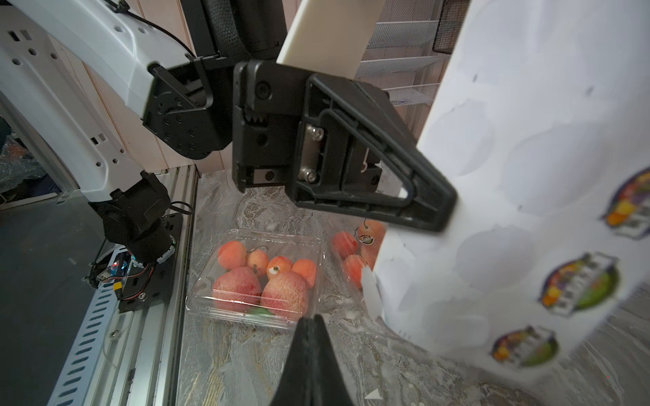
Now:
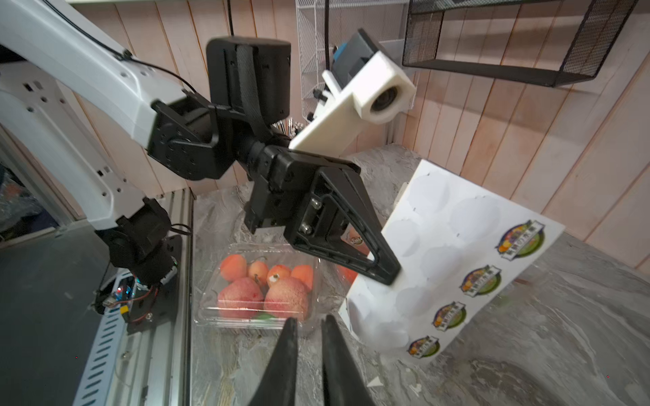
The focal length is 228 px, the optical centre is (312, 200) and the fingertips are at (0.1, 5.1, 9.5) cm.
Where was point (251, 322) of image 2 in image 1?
[245, 317]
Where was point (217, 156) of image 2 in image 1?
[218, 126]
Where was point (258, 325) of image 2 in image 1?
[253, 320]
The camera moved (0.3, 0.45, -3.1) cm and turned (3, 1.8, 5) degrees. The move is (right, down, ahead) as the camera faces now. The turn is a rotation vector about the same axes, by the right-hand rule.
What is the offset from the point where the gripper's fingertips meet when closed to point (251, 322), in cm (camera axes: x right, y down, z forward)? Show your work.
Same point in image 1: (245, 317)
Lens distortion: small
Without the rotation = (245, 317) rotated by (-3, -1.8, -5) degrees = (246, 340)
Disparity in y = 340 - 322 = 18 px
Pixels from centre = 340 - 200 = 140 px
Depth = (focal length * move down - pixels from centre * move ahead) / disparity = (228 * 0.45 - 140 * (-3.1)) / 18 = (102.6 - (-434)) / 18 = 536.6 / 18 = 29.8 cm
Right of the camera: about -8.0 cm
Down from the camera: about 15.0 cm
From the fingertips = (right, down, depth) - fingertips = (-8.0, 15.0, 29.8) - (0.1, 5.1, 9.5) = (-8.1, 9.9, 20.3) cm
Between the fingers? no
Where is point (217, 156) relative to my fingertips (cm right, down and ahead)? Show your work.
Same point in image 1: (218, 126)
Lens distortion: small
Without the rotation = (218, 126) rotated by (-3, -1.8, -5) degrees = (205, 147)
Disparity in x = 205 - 217 = -12 px
Pixels from centre = 205 - 312 = -107 px
Depth = (focal length * move right - pixels from centre * move ahead) / disparity = (228 * 0.3 - (-107) * (-3.1)) / (-12) = (68.4 - 331.7) / (-12) = -263.3 / (-12) = 21.9 cm
Right of the camera: about -9.1 cm
Down from the camera: about -3.9 cm
From the fingertips = (right, down, depth) - fingertips = (-9.1, -3.9, 21.9) - (0.1, 5.1, 9.5) = (-9.2, -9.0, 12.4) cm
Between the fingers? no
